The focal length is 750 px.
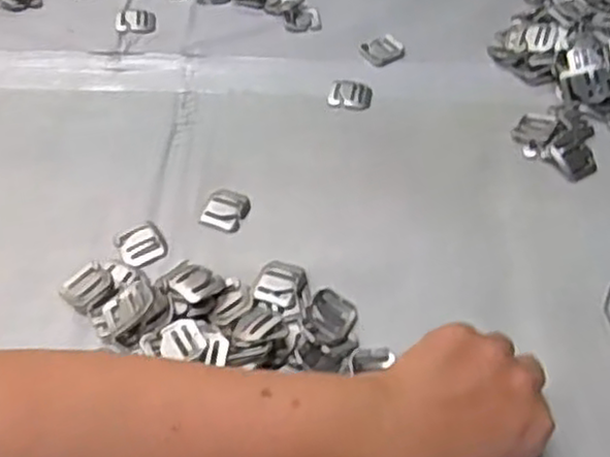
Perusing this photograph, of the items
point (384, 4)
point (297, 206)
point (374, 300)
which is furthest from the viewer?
point (384, 4)

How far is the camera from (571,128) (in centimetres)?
59.6

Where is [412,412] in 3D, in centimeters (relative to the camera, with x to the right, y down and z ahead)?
(5.0, 8.5, 35.0)

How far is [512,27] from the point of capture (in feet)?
2.258

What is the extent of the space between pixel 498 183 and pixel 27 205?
0.352m

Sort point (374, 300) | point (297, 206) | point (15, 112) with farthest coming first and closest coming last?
point (15, 112), point (297, 206), point (374, 300)

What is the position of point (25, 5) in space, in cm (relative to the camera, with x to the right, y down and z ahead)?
(-26.7, -21.3, 70.8)

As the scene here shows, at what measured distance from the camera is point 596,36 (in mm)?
642

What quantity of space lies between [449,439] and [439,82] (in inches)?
14.99

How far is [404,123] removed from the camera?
614 mm

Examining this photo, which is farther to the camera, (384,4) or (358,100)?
(384,4)

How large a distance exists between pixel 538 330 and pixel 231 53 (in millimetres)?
361

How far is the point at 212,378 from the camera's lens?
0.348 m

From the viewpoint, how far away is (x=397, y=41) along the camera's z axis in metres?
0.677

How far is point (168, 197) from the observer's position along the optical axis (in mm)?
551

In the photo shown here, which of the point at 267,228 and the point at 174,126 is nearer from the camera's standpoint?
the point at 267,228

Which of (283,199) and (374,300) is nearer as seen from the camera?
(374,300)

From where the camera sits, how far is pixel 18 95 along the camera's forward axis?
630 mm

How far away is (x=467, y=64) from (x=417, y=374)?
0.381 meters

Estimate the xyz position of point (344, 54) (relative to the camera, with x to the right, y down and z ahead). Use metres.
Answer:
(0.035, -0.156, 0.664)

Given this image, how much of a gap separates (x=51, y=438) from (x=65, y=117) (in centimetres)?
35.5

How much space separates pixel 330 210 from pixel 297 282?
7.0cm

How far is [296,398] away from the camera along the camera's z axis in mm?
344
